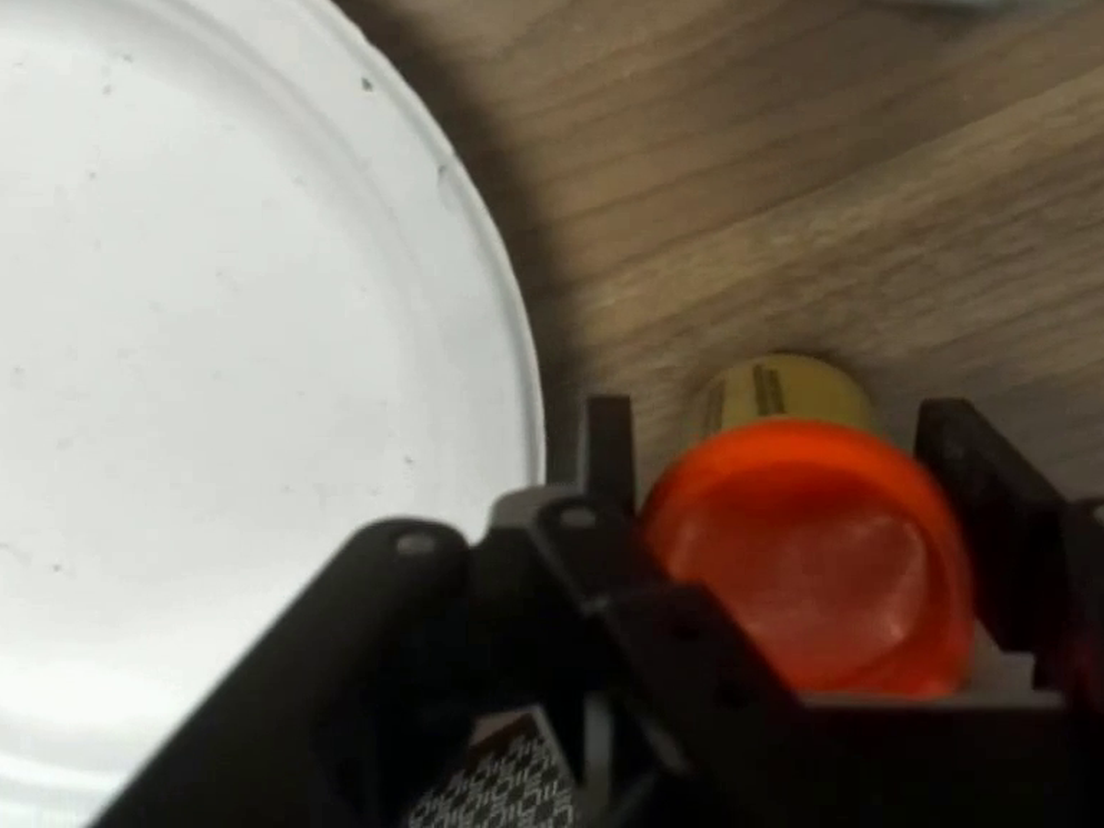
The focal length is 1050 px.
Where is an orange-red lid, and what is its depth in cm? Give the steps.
Pixel: (814, 555)
Edges: (712, 432), (968, 668)
Apparent span = √((968 - 712)² + (668 - 432)²) = 348 px
True span ≈ 4.6 cm
Depth = focal length × true span / apparent span = 1050 × 4.6 / 348 = 13.9 cm
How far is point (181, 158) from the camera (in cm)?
20.6
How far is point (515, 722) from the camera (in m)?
0.22
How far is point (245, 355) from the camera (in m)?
0.22
